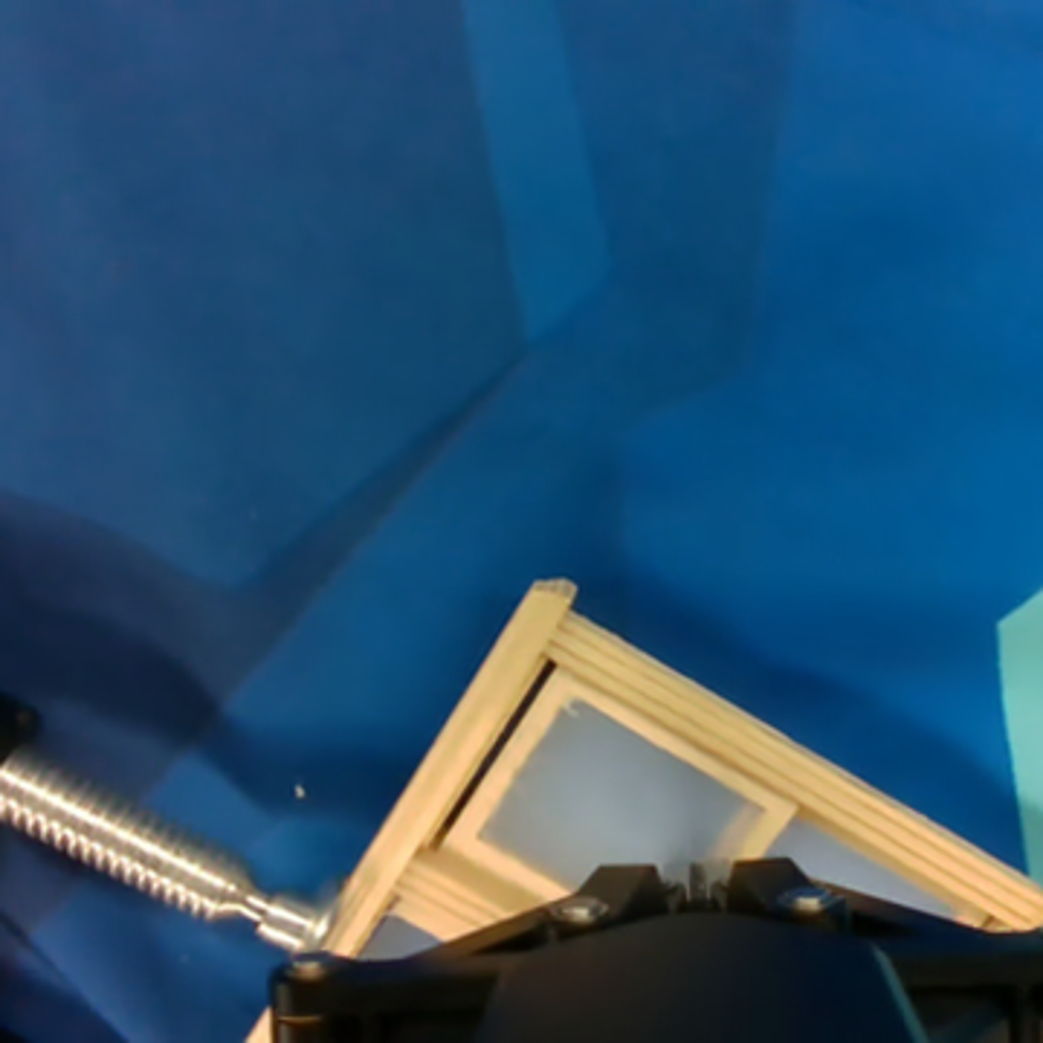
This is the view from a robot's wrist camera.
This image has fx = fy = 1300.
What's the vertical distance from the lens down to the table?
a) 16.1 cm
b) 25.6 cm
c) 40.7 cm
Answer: b)
